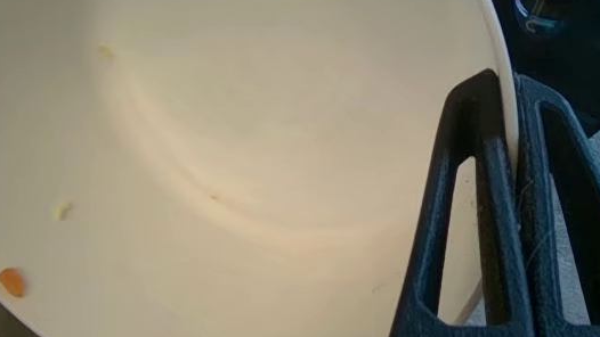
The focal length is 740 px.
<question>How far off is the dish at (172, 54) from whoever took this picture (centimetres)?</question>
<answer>Estimated at 18 centimetres.</answer>
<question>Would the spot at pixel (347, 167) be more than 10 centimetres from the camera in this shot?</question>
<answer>Yes</answer>
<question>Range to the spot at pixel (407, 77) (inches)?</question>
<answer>About 6 inches.</answer>
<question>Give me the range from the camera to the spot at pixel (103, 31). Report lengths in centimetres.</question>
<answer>Roughly 18 centimetres.</answer>
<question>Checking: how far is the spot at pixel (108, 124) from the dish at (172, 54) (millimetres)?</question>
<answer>Somewhere around 22 millimetres.</answer>
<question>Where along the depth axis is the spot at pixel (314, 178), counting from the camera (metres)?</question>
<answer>Estimated at 0.18 metres.</answer>
